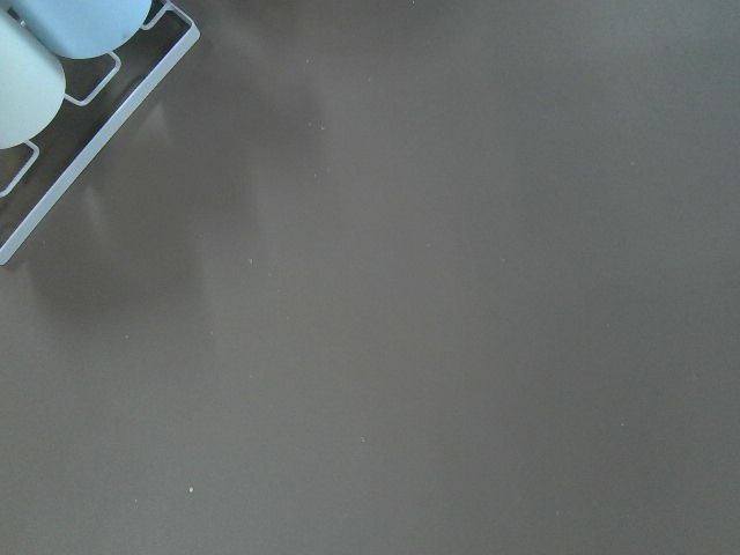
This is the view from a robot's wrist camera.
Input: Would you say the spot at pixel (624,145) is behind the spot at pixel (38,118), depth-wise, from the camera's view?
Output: yep
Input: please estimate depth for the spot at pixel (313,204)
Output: 15.2 inches
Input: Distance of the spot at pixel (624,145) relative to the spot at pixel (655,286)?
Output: 4.1 inches
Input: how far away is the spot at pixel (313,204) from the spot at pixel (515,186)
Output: 5.7 inches
